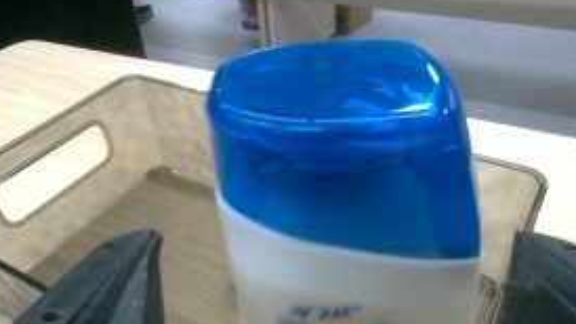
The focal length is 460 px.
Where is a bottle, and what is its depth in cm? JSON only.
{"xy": [347, 203], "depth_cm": 7.7}
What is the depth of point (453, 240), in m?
0.09
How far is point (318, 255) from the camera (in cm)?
8.4
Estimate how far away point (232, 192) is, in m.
0.08
